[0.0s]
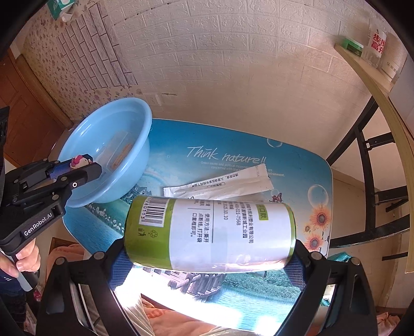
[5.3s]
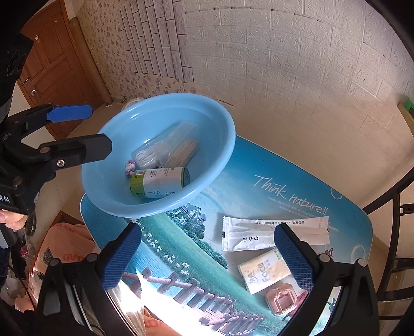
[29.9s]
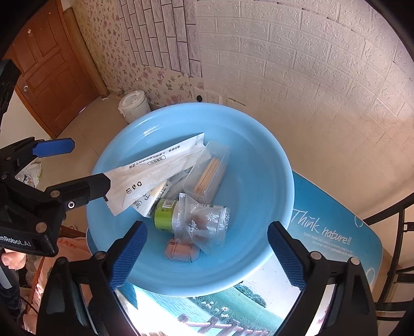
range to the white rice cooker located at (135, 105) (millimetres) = 966
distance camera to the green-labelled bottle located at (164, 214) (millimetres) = 193
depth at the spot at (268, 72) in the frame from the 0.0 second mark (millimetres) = 452
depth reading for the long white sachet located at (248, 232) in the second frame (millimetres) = 210
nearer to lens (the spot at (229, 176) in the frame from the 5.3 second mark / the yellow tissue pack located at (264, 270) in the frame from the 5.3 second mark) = yellow tissue pack located at (264, 270) in the frame from the 5.3 second mark
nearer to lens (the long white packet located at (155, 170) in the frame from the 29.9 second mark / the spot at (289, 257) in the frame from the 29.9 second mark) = spot at (289, 257) in the frame from the 29.9 second mark
